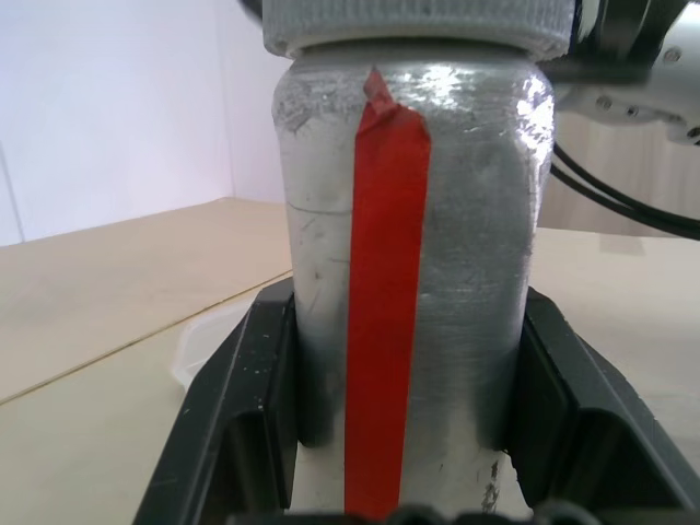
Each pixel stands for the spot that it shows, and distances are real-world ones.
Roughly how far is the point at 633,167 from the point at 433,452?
35.80 inches

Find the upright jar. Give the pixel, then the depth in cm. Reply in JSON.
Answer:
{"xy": [409, 286], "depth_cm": 6.0}

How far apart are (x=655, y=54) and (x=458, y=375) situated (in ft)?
0.581

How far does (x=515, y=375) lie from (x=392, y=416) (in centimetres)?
2.2

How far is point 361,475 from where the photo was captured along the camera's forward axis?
2.76 inches

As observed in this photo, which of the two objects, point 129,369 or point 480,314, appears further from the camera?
point 129,369

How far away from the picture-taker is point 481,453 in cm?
7.3

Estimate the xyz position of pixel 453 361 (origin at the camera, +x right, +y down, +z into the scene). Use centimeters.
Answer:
(1.5, 1.5, 6.4)

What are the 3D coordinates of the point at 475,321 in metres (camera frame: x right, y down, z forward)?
(0.018, 0.008, 0.063)

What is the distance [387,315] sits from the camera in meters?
0.061

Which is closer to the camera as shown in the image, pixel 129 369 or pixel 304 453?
pixel 304 453

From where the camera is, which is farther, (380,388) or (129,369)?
(129,369)

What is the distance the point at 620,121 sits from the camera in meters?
0.212

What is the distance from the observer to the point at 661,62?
17.1 cm

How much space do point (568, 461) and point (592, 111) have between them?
7.87 inches

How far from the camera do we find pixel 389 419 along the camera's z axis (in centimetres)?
6.7

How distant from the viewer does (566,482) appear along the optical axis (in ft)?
0.207

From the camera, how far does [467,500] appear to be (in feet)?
0.247
